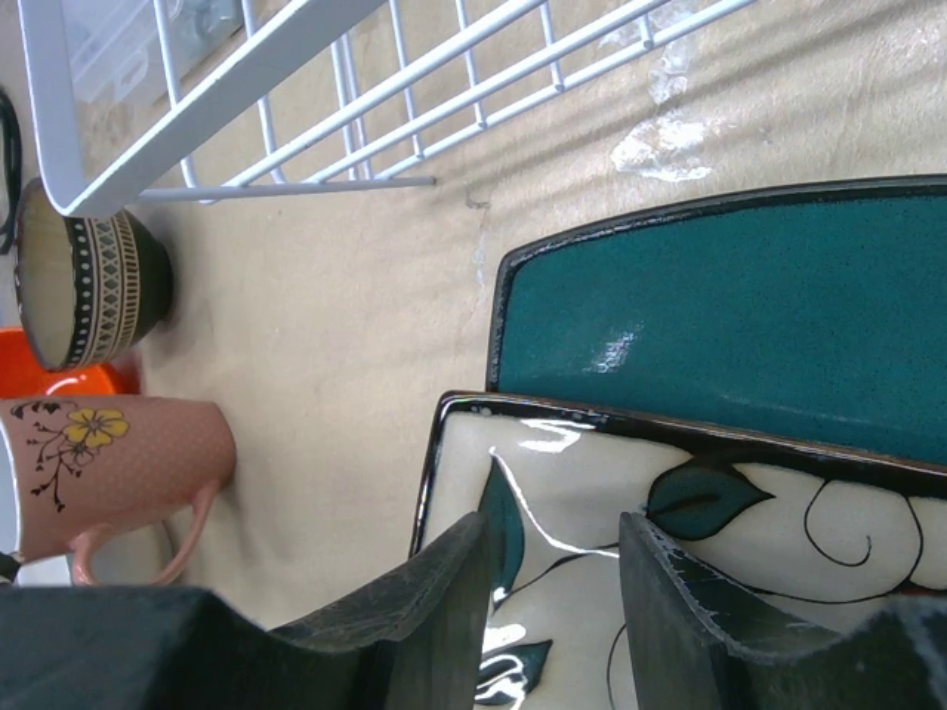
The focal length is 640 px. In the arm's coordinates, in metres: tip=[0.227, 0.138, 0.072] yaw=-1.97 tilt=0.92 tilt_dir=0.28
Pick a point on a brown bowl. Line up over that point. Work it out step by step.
Brown bowl: at (95, 289)
Spot straight below the gripper: (582, 509)
Offset right in the image ≈ -0.323 m
Offset up in the image ≈ 0.063 m
Image right, in the arm's axes = (cos(yaw), sin(yaw)) = (cos(-1.97), sin(-1.97)) = (-0.389, -0.921)
Image up, in the arm's axes = (-sin(yaw), cos(yaw)) = (0.921, -0.389)
Move = offset right × image right + offset up × image up = -0.323 × (-0.389, -0.921) + 0.063 × (0.921, -0.389) = (0.184, 0.273) m
Goal = tip + move = (0.227, 0.138) + (0.184, 0.273) = (0.411, 0.411) m
Length of the move = √(0.184² + 0.273²) = 0.329 m
Lined up before moving (within 0.02 m)? 0.329 ≥ 0.02, so no
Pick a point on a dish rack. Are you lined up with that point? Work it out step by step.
Dish rack: at (308, 28)
Spot straight below the gripper: (582, 509)
Offset right in the image ≈ -0.010 m
Offset up in the image ≈ 0.094 m
Image right, in the arm's axes = (cos(yaw), sin(yaw)) = (cos(-1.97), sin(-1.97)) = (-0.389, -0.921)
Image up, in the arm's axes = (-sin(yaw), cos(yaw)) = (0.921, -0.389)
Move = offset right × image right + offset up × image up = -0.010 × (-0.389, -0.921) + 0.094 × (0.921, -0.389) = (0.090, -0.027) m
Goal = tip + move = (0.227, 0.138) + (0.090, -0.027) = (0.317, 0.111) m
Length of the move = √(0.090² + (-0.027)²) = 0.094 m
Lined up (within 0.02 m)? 0.094 ≥ 0.02, so no
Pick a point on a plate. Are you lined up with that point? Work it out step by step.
Plate: at (839, 528)
Spot straight below the gripper: (582, 509)
Offset right in the image ≈ 0.057 m
Offset up in the image ≈ 0.004 m
Image right, in the arm's axes = (cos(yaw), sin(yaw)) = (cos(-1.97), sin(-1.97)) = (-0.389, -0.921)
Image up, in the arm's axes = (-sin(yaw), cos(yaw)) = (0.921, -0.389)
Move = offset right × image right + offset up × image up = 0.057 × (-0.389, -0.921) + 0.004 × (0.921, -0.389) = (-0.018, -0.054) m
Goal = tip + move = (0.227, 0.138) + (-0.018, -0.054) = (0.209, 0.084) m
Length of the move = √((-0.018)² + (-0.054)²) = 0.057 m
Lined up (within 0.02 m)? 0.057 ≥ 0.02, so no
